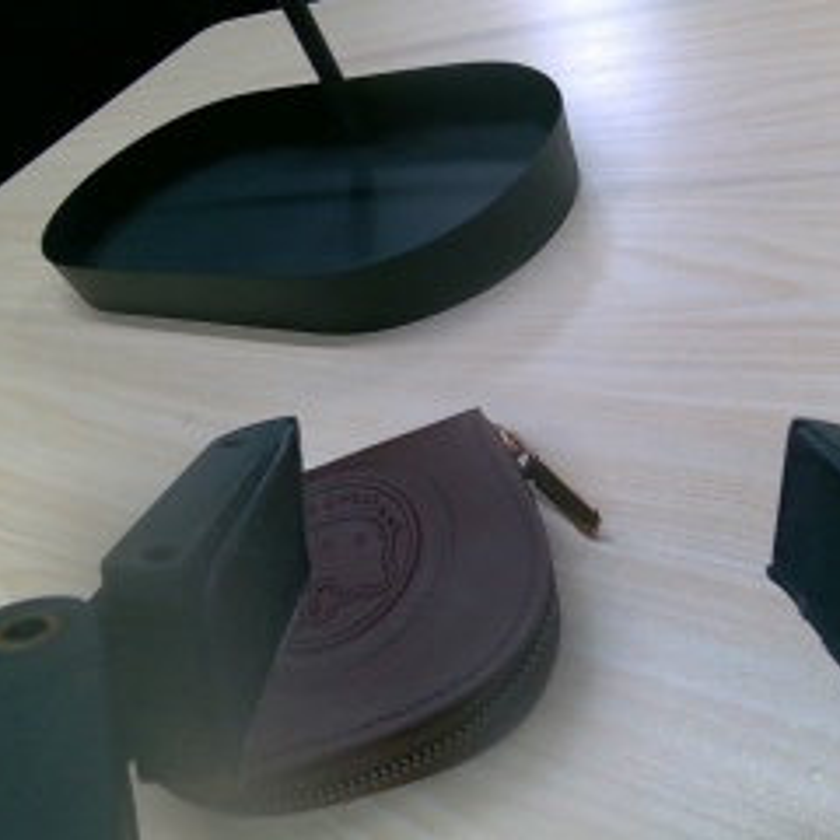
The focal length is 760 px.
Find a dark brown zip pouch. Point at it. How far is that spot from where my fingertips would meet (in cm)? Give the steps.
Where the fingertips would meet: at (535, 463), depth ≈ 11.2 cm
Dark brown zip pouch: at (330, 600), depth ≈ 17.7 cm
Ahead = object depth − fingertip depth = 17.7 − 11.2 = 6.5 cm
Right of the fingertips ≈ -4.2 cm
Down from the fingertips ≈ 3.6 cm
Straight-line distance = √(ahead² + right² + down²) = √(6.5² + (-4.2)² + 3.6²) = 8.5 cm
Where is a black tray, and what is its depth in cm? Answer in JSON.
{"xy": [260, 218], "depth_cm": 38.8}
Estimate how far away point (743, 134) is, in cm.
30.1
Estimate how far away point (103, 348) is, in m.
0.353
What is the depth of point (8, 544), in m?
0.276
